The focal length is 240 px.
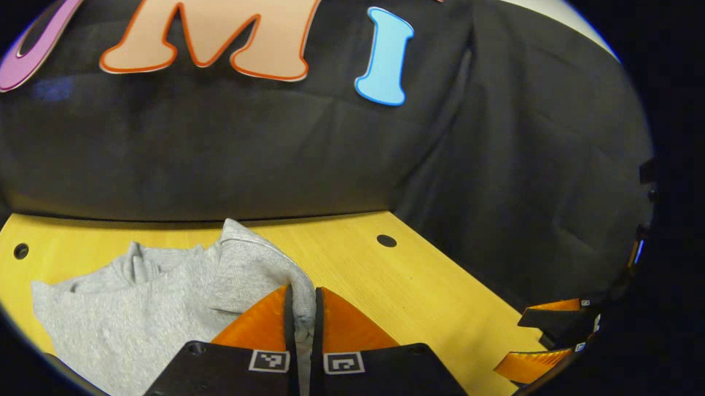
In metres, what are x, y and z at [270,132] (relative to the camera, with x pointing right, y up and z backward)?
(-0.129, 0.120, -0.342)

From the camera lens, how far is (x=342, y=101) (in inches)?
15.54

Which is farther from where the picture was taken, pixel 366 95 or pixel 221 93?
pixel 366 95

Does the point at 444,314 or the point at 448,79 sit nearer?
the point at 444,314

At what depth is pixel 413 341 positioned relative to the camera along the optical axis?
292 millimetres

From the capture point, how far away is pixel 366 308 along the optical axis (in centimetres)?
33.6

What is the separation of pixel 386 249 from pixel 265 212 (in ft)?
0.919

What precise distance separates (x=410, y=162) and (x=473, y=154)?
0.256m

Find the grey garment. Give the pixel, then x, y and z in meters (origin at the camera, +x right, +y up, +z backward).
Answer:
(149, 310), at (-0.227, -0.157, -0.163)

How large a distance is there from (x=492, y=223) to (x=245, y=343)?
2.574ft

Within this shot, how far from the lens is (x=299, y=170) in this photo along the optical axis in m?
0.416

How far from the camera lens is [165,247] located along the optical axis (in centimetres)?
28.9

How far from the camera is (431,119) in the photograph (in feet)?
1.940

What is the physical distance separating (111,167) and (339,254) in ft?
1.447

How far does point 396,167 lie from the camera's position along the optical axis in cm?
59.2

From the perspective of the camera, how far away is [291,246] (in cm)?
41.7

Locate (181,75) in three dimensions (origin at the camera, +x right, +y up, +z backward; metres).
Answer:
(-0.218, 0.189, -0.206)

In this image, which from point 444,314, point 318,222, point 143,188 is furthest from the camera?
point 318,222
